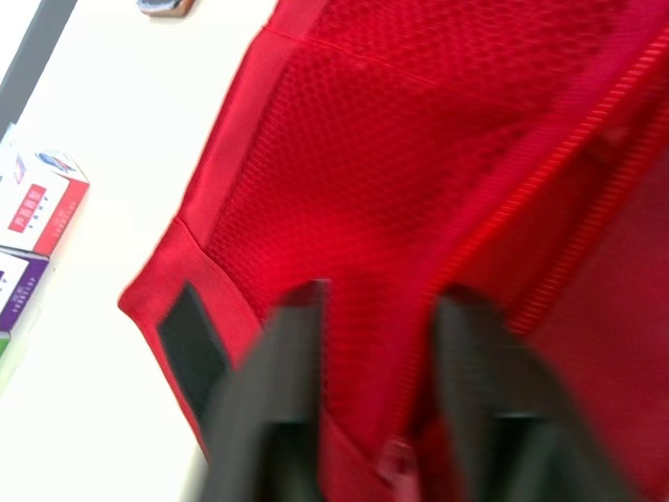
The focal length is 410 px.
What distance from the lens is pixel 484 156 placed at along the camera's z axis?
0.095m

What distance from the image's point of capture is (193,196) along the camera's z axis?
0.568 feet

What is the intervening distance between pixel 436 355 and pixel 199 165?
0.444ft

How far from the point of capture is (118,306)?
195 mm

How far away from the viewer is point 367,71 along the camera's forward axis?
122 millimetres

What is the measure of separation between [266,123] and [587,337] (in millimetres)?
119

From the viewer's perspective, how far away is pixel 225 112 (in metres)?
0.171

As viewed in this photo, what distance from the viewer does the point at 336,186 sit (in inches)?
4.92

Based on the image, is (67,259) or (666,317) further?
(67,259)

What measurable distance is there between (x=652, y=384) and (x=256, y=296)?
0.108 meters

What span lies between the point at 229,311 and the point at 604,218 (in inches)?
4.55

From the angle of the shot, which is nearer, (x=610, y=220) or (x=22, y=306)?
(x=610, y=220)

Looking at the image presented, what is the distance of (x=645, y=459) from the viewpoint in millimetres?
81

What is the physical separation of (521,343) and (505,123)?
0.168ft

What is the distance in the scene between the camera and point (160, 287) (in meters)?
0.175

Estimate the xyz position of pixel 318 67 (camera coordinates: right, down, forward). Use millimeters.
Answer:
(-6, -62, 135)

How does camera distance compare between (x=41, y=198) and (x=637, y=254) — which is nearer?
(x=637, y=254)

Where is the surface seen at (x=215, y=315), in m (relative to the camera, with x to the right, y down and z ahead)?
(-0.044, 0.023, 0.150)

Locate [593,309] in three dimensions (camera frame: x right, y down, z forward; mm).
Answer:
(55, 12, 87)

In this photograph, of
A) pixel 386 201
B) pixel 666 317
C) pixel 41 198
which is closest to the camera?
pixel 666 317

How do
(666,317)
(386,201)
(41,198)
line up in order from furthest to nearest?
(41,198), (386,201), (666,317)

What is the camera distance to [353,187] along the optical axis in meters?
0.121

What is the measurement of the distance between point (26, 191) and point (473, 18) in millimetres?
289
